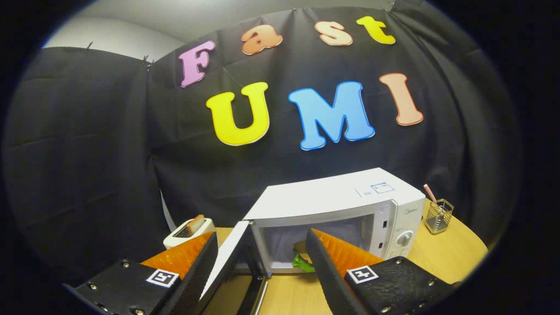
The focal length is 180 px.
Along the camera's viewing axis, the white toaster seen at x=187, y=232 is 0.462 metres out.
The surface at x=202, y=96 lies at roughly 0.840 metres from the camera.
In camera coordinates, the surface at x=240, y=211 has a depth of 0.847 metres.
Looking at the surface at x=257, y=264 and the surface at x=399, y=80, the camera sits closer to the surface at x=257, y=264.
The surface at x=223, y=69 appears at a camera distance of 0.810 metres.
